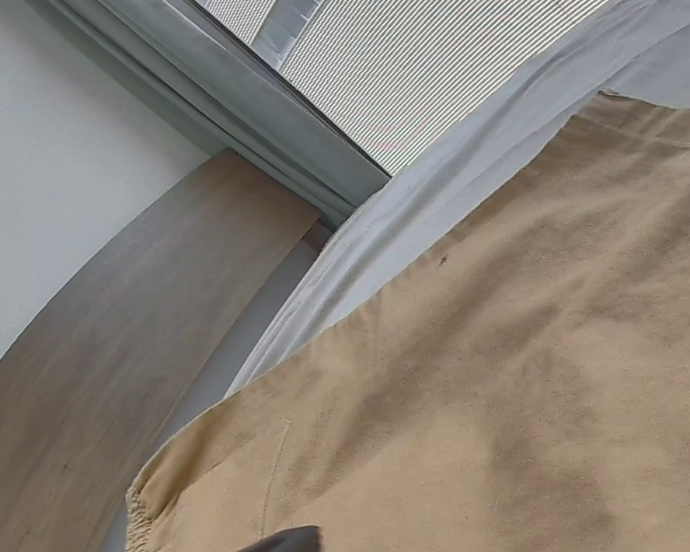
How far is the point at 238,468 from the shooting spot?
0.252 m

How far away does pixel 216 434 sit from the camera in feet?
1.018

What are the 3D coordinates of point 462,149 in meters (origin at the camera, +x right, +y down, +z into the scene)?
(0.136, -0.158, 0.476)

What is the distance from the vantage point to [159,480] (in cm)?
30.9

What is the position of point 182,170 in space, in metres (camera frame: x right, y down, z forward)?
(-0.534, -0.336, 1.336)

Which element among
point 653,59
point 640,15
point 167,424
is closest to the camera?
point 653,59

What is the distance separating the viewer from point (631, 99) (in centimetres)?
16.2

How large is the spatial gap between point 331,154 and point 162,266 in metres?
0.560

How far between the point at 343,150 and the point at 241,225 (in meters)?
0.369

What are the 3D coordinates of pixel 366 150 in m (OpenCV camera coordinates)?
(0.054, -0.392, 1.278)

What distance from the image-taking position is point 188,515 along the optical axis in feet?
0.820

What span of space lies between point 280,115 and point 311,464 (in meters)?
1.168

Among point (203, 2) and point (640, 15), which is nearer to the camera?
point (640, 15)

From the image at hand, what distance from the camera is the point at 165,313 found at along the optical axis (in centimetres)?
101.7

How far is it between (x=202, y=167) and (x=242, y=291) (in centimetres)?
43.5

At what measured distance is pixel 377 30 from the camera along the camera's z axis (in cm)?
104.0

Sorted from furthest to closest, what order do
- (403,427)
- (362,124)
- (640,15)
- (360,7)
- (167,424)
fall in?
1. (362,124)
2. (360,7)
3. (167,424)
4. (640,15)
5. (403,427)

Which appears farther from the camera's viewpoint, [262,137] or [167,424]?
[262,137]

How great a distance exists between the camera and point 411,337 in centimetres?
19.1

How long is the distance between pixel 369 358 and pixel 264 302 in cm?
97.9

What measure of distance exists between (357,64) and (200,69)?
460 mm

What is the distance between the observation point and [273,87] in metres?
1.188
